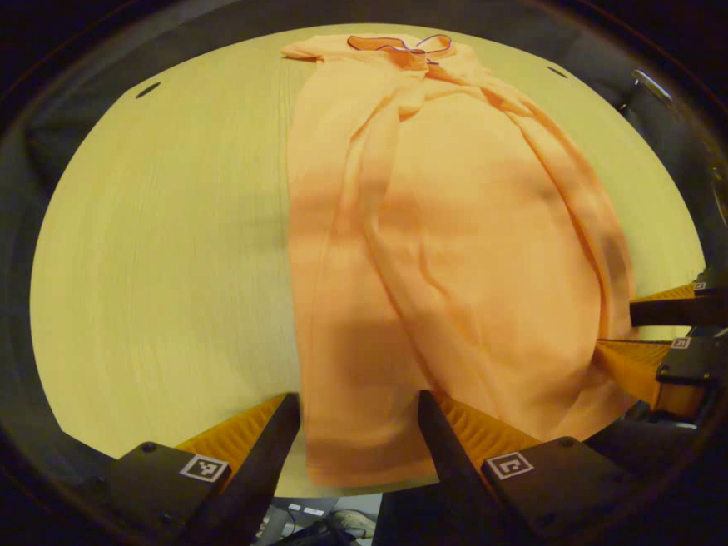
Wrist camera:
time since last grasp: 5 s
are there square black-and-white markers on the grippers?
yes, the grippers have small square black-and-white markers on them.
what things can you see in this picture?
there's an orange garment on a pale table, with black and orange gripper fingers around the edges.
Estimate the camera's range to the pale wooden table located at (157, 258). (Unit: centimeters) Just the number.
12.6
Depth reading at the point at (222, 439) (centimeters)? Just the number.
7.8
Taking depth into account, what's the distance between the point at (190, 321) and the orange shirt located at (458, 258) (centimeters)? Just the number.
15.5
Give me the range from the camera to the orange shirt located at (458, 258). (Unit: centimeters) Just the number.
14.2
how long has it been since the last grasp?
5 seconds
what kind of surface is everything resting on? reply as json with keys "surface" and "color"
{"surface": "table", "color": "pale yellow"}
